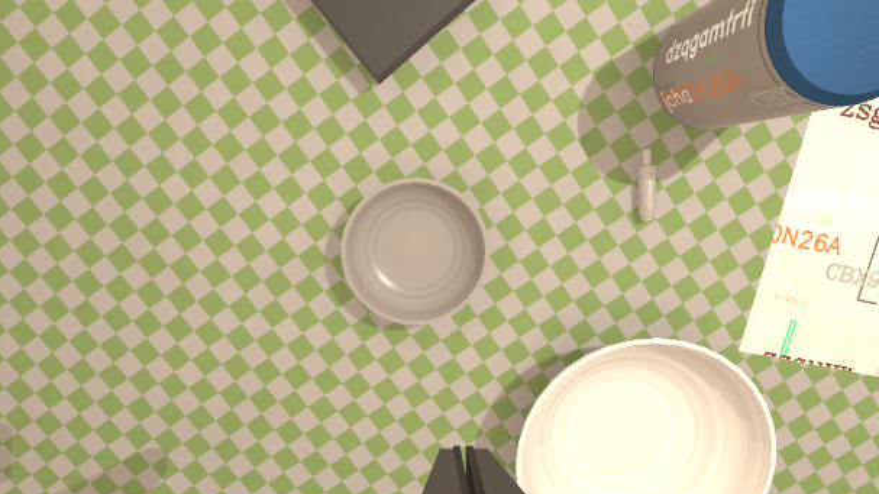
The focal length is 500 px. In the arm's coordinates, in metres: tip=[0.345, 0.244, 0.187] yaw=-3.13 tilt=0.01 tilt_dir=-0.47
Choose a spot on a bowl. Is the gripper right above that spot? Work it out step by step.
Bowl: at (414, 251)
Going straight down, the gripper lands at: (427, 264)
Gap right in the image: about -0.008 m
Gap up in the image: about 0.009 m
Image right, in the arm's axes = (cos(yaw), sin(yaw)) = (cos(-3.13), sin(-3.13)) = (-1.000, -0.012)
Image up, in the arm's axes = (-sin(yaw), cos(yaw)) = (0.012, -1.000)
Move = gap right * image right + gap up * image up = -0.008 * (-1.000, -0.012) + 0.009 * (0.012, -1.000) = (0.008, -0.009) m
Target = tip + move = (0.345, 0.244) + (0.008, -0.009) = (0.353, 0.235) m
Distance to move = sqrt(0.008^2 + (-0.009)^2) = 0.012 m
Lined up (within 0.02 m)? 0.012 < 0.02, so yes
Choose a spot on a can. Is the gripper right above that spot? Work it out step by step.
Can: at (768, 60)
Going straight down, the gripper lands at: (427, 264)
Gap right in the image: about 0.146 m
Gap up in the image: about 0.108 m
Image right, in the arm's axes = (cos(yaw), sin(yaw)) = (cos(-3.13), sin(-3.13)) = (-1.000, -0.012)
Image up, in the arm's axes = (-sin(yaw), cos(yaw)) = (0.012, -1.000)
Move = gap right * image right + gap up * image up = 0.146 * (-1.000, -0.012) + 0.108 * (0.012, -1.000) = (-0.145, -0.110) m
Target = tip + move = (0.345, 0.244) + (-0.145, -0.110) = (0.200, 0.134) m
Distance to move = sqrt((-0.145)^2 + (-0.110)^2) = 0.182 m
Lined up (within 0.02 m)? 0.182 >= 0.02, so no
